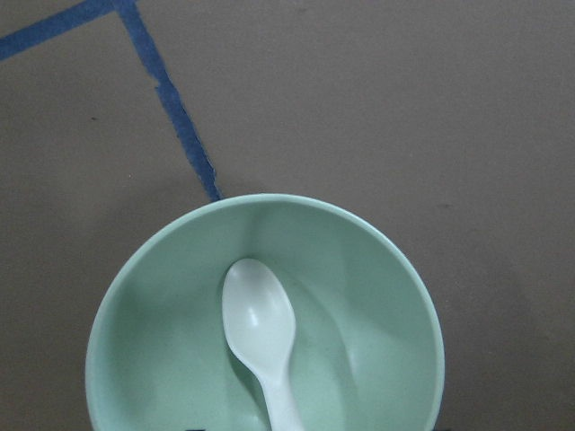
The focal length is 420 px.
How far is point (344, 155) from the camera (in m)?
0.214
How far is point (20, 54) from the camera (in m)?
0.200
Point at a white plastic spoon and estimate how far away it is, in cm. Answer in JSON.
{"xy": [256, 307], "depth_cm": 19.8}
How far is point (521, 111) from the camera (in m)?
0.222
